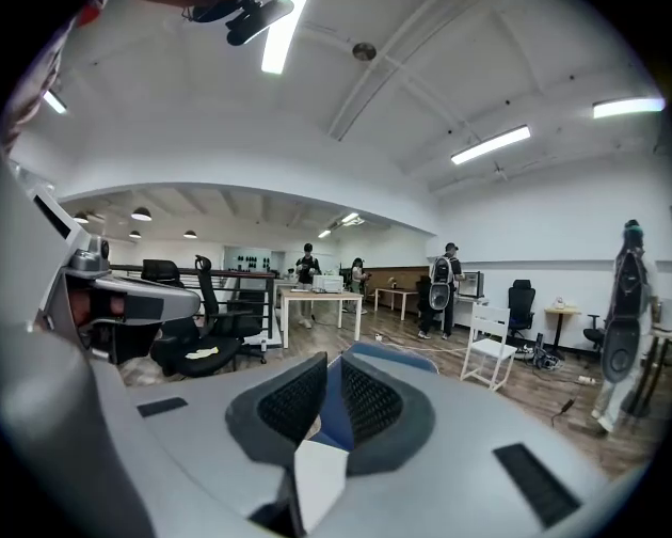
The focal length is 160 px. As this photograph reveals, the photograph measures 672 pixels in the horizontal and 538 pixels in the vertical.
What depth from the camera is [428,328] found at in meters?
2.488

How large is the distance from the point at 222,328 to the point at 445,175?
4.322 m

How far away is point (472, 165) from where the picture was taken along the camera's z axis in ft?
7.065

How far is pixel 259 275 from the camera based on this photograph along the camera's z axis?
74.87 inches

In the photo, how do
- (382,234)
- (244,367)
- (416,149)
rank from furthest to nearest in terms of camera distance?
1. (382,234)
2. (416,149)
3. (244,367)

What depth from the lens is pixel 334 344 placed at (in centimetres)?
221.5

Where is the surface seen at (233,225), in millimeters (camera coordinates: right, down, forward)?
(-3660, -1551, 5070)

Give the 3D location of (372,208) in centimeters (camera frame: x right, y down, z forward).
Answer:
(60.9, -100.2, 254.0)

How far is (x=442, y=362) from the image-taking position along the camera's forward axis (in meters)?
1.601

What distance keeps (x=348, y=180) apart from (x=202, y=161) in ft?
6.915

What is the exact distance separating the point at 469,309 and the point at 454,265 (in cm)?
125.4

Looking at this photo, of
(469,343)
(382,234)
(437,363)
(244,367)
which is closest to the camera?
(469,343)

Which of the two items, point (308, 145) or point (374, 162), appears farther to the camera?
point (374, 162)

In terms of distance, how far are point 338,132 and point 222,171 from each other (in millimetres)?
1855

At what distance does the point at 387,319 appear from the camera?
3674 millimetres

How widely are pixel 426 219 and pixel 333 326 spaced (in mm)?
2968

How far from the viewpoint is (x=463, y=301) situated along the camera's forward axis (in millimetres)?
2846

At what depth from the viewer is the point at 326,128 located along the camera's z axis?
2147 millimetres

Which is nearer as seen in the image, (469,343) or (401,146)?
(469,343)

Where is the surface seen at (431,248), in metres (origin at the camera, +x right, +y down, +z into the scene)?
(2.303, -0.510, 3.531)

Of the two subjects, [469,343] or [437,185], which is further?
[437,185]

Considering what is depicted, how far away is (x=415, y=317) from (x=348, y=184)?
11.763 ft

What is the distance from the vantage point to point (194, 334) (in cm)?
99.2
